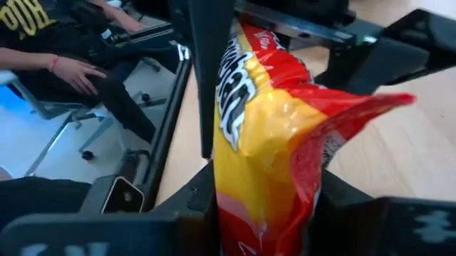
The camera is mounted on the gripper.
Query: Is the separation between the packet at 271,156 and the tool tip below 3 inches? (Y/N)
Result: Y
